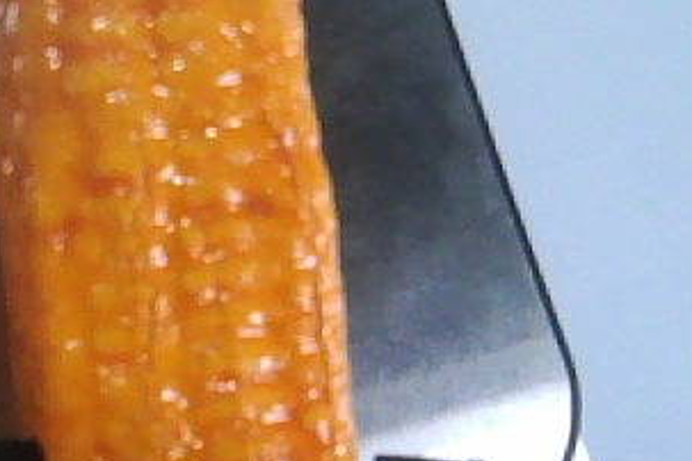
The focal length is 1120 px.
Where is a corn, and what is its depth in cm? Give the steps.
Position in the image: (167, 215)
Edges: (12, 324), (341, 286)
Apparent size = √((341 - 12)² + (324 - 286)²) = 331 px
True size ≈ 3.1 cm
Depth = focal length · true size / apparent size = 1120 · 3.1 / 331 = 10.5 cm
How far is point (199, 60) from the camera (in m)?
0.103
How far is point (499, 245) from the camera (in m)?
0.186
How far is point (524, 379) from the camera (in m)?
0.184
